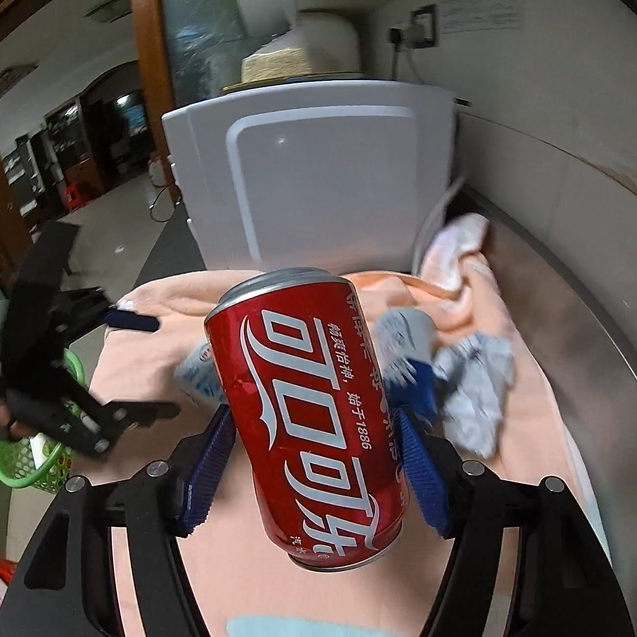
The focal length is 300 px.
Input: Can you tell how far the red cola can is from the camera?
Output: 3.5 in
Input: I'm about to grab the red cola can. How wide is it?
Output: 2.0 in
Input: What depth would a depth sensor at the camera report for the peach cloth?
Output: 12.4 in
